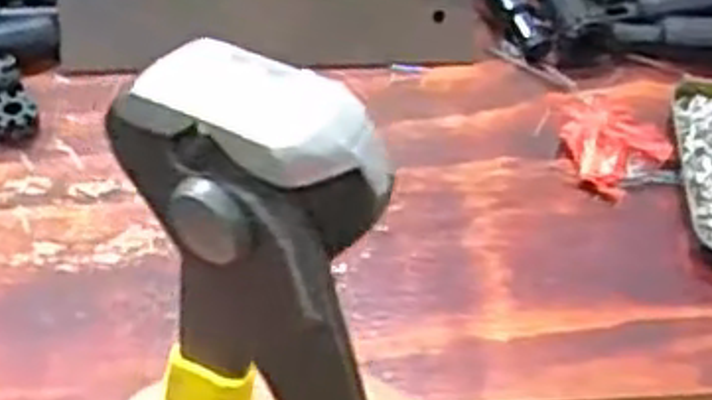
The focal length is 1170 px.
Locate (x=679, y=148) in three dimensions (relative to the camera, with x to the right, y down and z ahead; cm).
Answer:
(13.0, -2.1, 46.9)

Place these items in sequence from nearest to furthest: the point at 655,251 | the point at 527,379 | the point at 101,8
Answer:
the point at 527,379
the point at 655,251
the point at 101,8

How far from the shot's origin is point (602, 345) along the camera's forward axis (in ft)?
1.369

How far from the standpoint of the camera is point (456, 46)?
0.505 m

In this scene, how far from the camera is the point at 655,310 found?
1.400 feet

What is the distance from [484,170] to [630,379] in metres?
0.102

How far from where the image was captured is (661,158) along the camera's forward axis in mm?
471

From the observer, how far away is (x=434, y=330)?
0.416 m

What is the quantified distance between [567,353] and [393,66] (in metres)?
0.155

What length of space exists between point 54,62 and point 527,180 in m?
0.203

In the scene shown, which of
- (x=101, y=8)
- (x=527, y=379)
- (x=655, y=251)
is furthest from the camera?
(x=101, y=8)

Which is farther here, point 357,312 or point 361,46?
point 361,46

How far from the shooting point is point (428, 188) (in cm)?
45.4

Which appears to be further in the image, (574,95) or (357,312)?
(574,95)

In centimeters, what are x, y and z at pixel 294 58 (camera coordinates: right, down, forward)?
(-2.6, -6.1, 50.1)

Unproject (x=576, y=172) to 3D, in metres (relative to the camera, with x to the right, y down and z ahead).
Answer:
(0.089, -0.011, 0.468)

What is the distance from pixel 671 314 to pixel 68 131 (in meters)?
0.244

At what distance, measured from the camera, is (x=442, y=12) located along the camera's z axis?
0.504m

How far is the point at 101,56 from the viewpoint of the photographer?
0.493m

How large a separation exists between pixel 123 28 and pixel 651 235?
0.234 metres

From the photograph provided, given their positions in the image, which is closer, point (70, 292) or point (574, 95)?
point (70, 292)

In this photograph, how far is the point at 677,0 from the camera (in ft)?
1.692

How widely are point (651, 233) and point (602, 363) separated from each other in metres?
0.066
